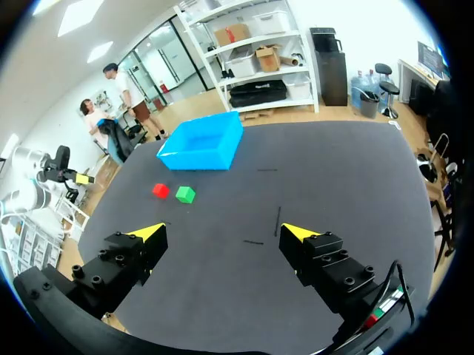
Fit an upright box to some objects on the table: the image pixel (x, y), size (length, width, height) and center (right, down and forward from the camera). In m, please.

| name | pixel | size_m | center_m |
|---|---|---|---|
| green cube | [187, 194] | [0.039, 0.031, 0.027] | [-0.120, 0.046, 0.361] |

